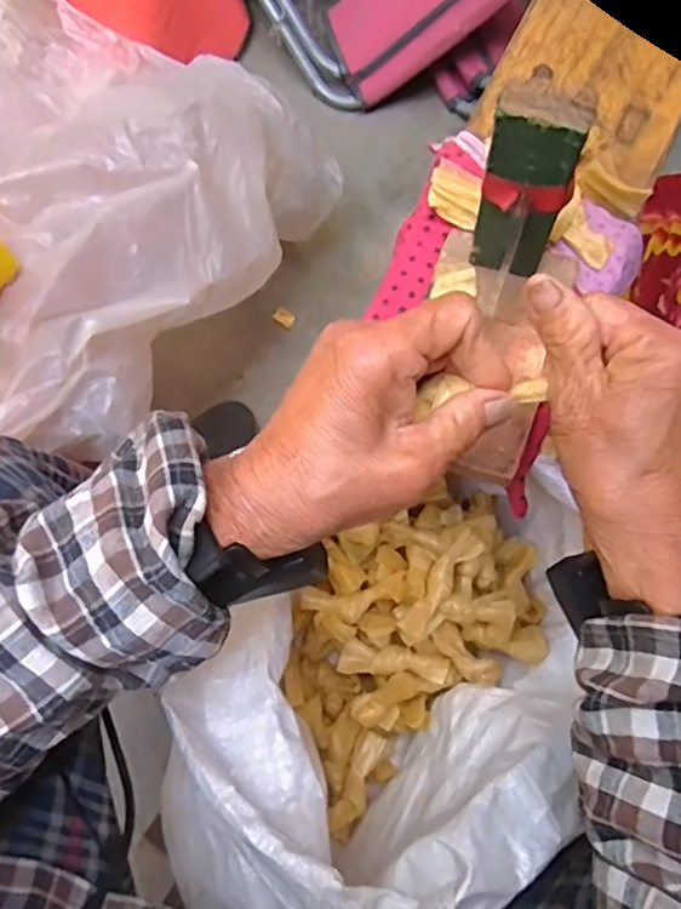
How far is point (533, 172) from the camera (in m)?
0.321
